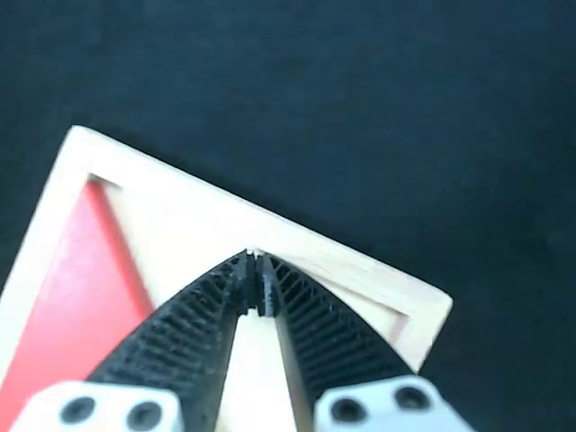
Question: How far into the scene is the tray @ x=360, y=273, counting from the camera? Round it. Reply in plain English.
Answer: About 6 in.

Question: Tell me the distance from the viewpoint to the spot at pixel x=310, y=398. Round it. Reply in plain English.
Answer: It's about 3 in away.

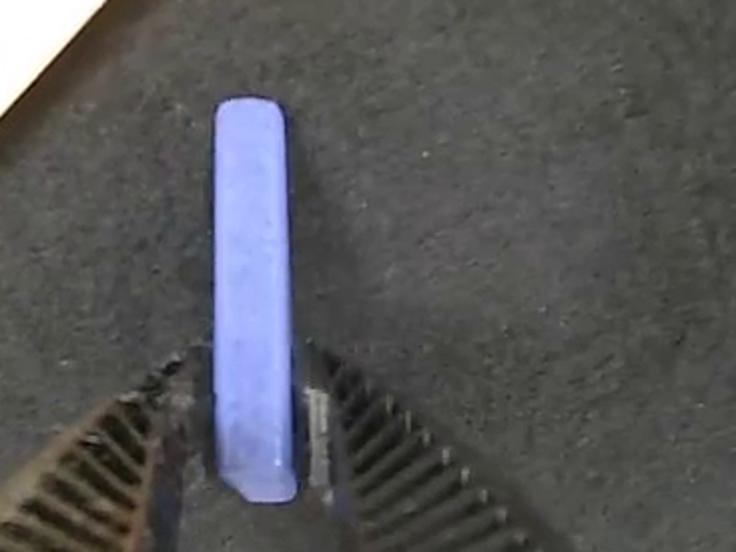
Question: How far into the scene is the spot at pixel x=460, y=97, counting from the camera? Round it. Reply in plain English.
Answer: About 5 in.

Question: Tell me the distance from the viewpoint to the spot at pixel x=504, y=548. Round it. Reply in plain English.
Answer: It's about 4 in away.

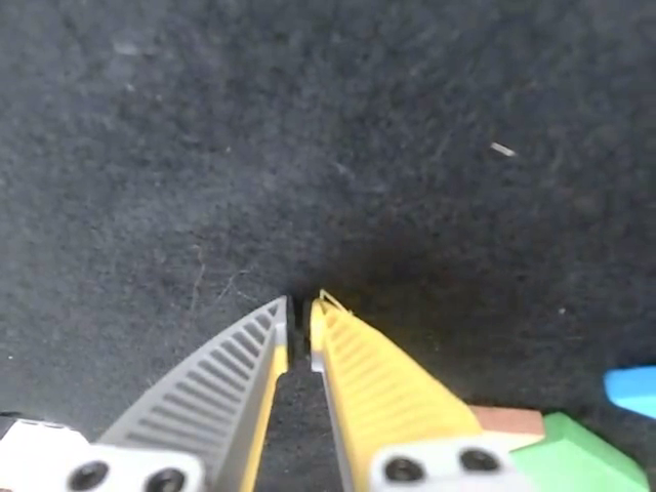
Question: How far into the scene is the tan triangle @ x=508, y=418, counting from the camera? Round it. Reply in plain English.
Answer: About 5 in.

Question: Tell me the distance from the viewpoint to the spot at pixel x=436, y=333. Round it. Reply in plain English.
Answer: It's about 4 in away.

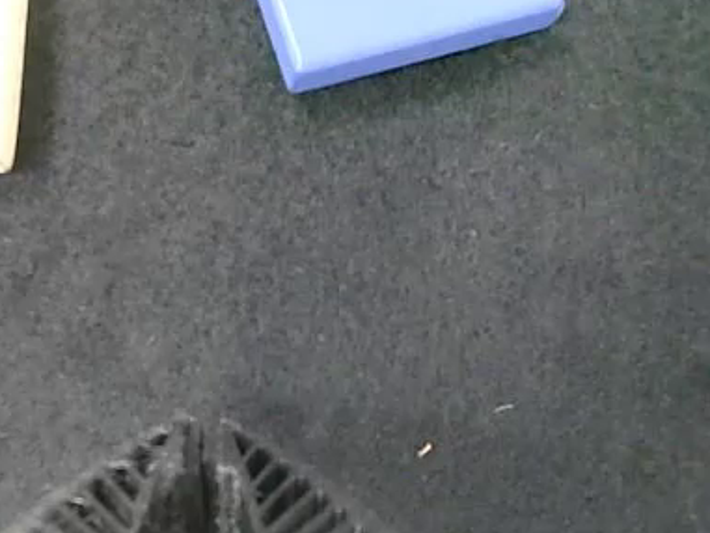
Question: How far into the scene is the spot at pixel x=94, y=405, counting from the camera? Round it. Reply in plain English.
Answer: About 5 in.

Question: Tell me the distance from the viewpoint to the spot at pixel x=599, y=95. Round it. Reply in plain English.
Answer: It's about 6 in away.

